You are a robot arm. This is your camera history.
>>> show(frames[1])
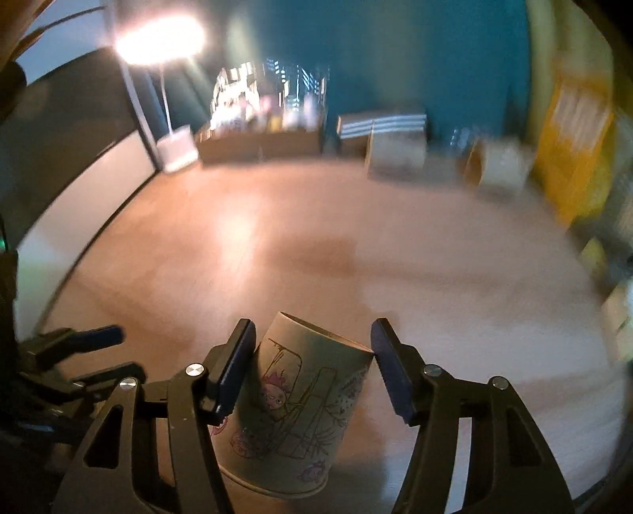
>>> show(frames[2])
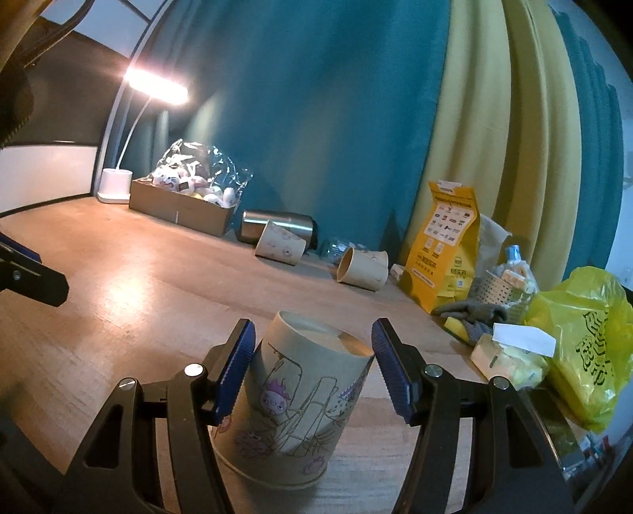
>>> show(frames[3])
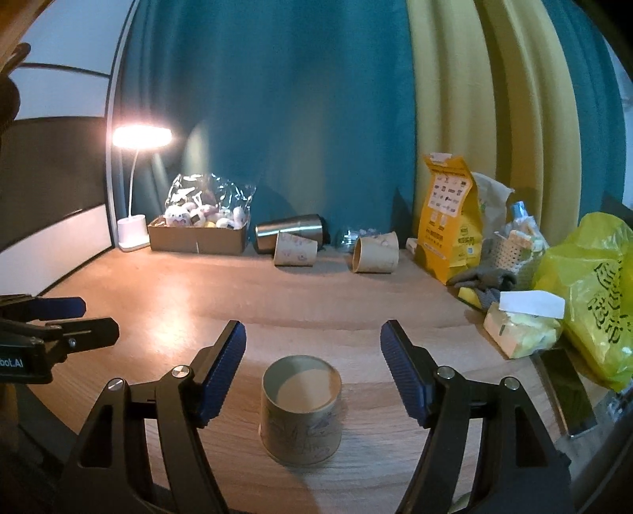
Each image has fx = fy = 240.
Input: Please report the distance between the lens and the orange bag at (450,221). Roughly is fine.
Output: 0.42 metres.
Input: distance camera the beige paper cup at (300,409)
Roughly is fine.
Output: 0.13 metres.
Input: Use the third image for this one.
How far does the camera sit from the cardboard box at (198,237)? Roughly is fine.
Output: 0.52 metres.
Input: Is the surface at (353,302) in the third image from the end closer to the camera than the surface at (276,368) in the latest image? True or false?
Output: False.
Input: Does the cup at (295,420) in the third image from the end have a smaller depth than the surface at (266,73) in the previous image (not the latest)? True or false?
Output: True.
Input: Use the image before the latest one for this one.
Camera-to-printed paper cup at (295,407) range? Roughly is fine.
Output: 0.09 metres.
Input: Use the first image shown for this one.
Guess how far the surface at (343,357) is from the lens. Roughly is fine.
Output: 0.10 metres.
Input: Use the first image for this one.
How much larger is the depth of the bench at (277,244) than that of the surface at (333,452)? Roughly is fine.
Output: 0.19 metres.
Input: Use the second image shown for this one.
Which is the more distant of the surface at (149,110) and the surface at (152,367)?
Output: The surface at (149,110).
